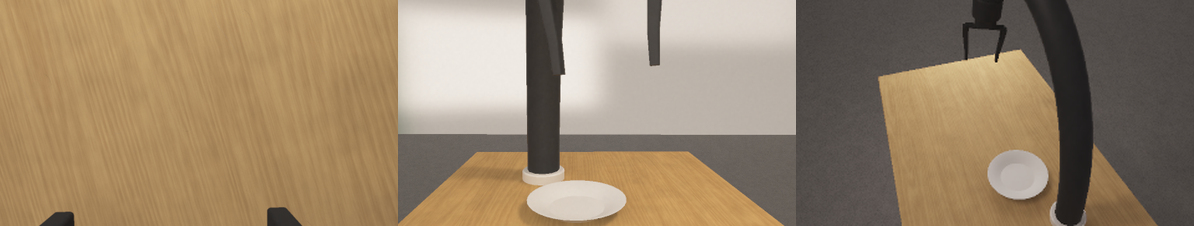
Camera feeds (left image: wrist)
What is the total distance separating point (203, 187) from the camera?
403mm

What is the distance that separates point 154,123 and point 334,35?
19.6 cm

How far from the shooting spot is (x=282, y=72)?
39.2 cm

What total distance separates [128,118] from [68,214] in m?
0.255

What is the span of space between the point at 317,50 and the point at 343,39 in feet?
0.086

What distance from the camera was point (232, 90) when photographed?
1.304 feet

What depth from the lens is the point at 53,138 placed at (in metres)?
0.418

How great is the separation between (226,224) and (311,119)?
133mm

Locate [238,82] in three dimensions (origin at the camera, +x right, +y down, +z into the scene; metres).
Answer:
(0.039, -0.030, 0.397)

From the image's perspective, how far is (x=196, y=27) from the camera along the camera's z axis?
39.9 cm

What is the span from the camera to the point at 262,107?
15.55 inches

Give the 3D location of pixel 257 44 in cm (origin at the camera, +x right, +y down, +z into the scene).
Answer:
(5.8, -6.7, 39.3)

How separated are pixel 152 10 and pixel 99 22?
5.7 cm

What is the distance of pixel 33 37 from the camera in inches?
16.42

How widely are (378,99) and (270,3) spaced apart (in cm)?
13.8

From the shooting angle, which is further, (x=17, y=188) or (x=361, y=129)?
(x=17, y=188)

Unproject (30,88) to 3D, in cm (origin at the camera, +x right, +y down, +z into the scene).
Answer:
(-17.7, -2.6, 41.9)

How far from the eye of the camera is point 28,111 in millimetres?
420

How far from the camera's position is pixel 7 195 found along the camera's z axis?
1.396 feet
